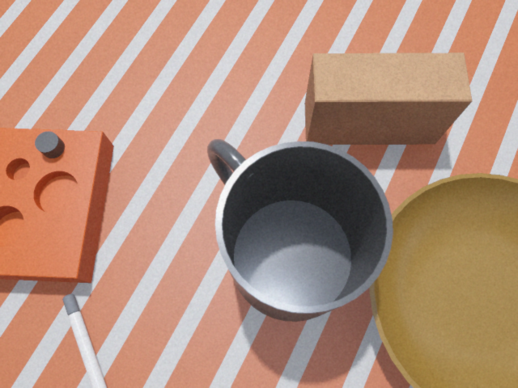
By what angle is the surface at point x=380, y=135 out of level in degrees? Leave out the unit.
90
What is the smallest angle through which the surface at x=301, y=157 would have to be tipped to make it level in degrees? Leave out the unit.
90
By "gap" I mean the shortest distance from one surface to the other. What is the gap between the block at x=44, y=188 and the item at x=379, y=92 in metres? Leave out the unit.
0.15
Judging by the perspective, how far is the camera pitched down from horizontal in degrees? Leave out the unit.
71
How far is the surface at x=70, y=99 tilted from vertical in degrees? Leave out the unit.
90
